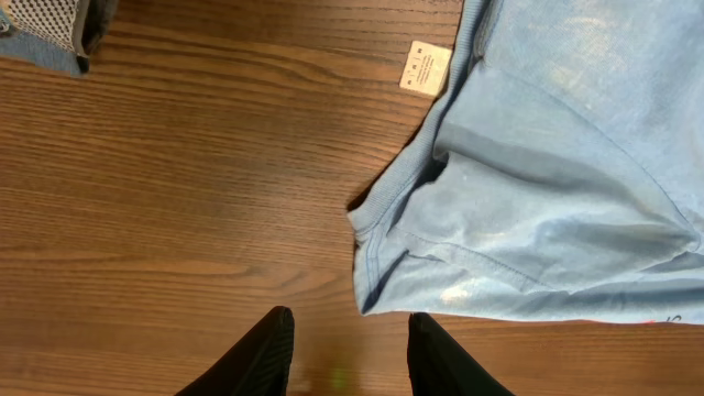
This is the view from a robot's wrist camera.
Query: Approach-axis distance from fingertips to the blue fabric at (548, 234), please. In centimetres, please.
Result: 15.6 cm ahead.
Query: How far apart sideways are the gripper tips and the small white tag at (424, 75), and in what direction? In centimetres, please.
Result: Close to 4.0 cm to the right.
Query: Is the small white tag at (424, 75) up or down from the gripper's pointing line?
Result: You'd move up.
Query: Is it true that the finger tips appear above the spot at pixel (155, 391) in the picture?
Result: Yes.
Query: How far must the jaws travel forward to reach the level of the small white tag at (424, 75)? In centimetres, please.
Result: About 14.3 cm, forward only.
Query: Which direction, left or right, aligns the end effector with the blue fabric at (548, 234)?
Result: It's right for the blue fabric at (548, 234).
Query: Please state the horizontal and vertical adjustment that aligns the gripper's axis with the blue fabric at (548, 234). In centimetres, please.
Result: It's 14.5 cm to the right and 6.9 cm down in the gripper's frame.
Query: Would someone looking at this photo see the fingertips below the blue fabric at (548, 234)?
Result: Yes.
